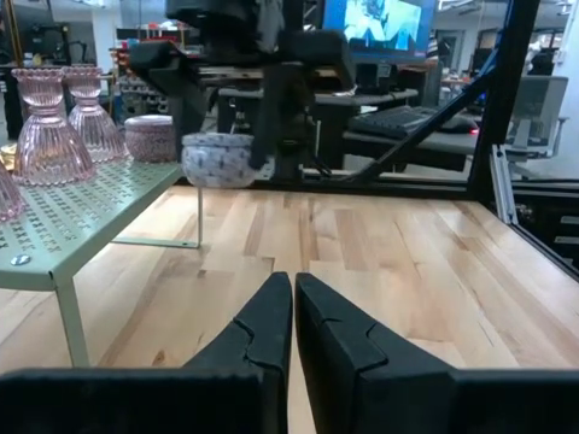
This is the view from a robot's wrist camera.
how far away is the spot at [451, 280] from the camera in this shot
443 millimeters

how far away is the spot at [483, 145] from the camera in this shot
649 millimeters

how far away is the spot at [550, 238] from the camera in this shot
654 millimeters

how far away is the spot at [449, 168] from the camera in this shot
833 millimeters

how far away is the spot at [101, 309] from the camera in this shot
357 millimeters

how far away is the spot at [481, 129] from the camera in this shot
647 millimeters

